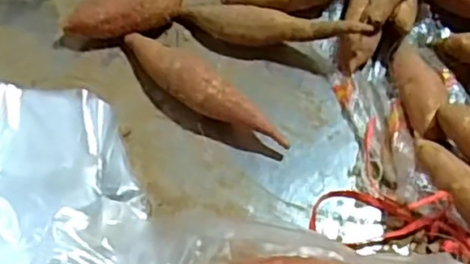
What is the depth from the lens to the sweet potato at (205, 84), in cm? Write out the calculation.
Edge pixels: (131, 33), (285, 148)
Real span across the view ≈ 17.6 cm
Span in the image = √((285 - 131)² + (148 - 33)²) = 192 px
Focal length ≈ 650 px
Depth = focal length × real span / span in the image = 650 × 17.6 / 192 = 59.6 cm
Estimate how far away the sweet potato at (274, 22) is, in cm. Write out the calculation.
Edge pixels: (178, 14), (368, 33)
Real span across the view ≈ 18.1 cm
Span in the image = √((368 - 178)² + (33 - 14)²) = 191 px
Depth = focal length × real span / span in the image = 650 × 18.1 / 191 = 61.6 cm
